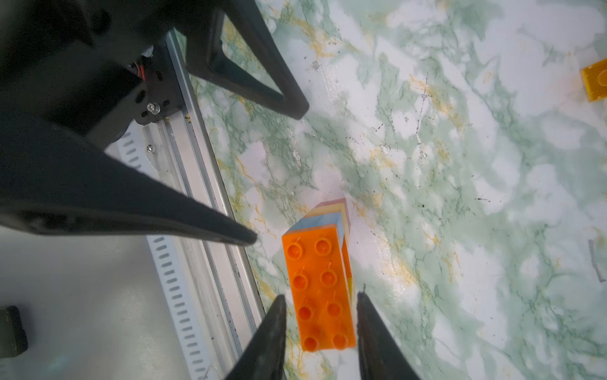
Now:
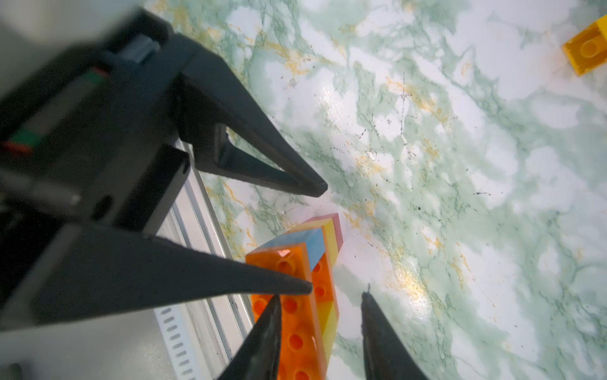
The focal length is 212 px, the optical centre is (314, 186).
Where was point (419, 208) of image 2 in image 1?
[423, 206]
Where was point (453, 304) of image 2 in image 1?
[440, 294]
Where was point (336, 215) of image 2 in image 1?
[344, 202]
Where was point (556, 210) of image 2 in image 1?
[545, 223]
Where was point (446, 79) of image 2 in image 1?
[468, 86]
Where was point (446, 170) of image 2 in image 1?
[453, 174]
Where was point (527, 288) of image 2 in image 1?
[506, 288]
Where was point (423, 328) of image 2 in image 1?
[411, 312]
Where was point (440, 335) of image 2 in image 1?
[425, 319]
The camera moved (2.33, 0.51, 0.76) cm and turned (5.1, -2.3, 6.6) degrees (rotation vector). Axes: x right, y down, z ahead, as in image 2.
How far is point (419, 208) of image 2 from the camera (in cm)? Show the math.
Same point in image 1: (423, 206)
Lens distortion: small
Without the rotation = (423, 206) rotated by (-5.1, 2.3, -6.6) degrees = (438, 212)
Shift in x = 438 - 419 = 19 px
Pixels from centre = 438 - 314 = 124 px
Depth = (focal length × move right - pixels from centre × move ahead) / shift = (212 × 2.33 - 124 × 0.76) / 19 = (493.96 - 94.24) / 19 = 399.72 / 19 = 21.0 cm
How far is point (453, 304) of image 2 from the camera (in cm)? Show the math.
Same point in image 1: (440, 294)
Lens distortion: small, but non-square pixels can throw off triangulation
Depth by eye ≈ 21.2 cm
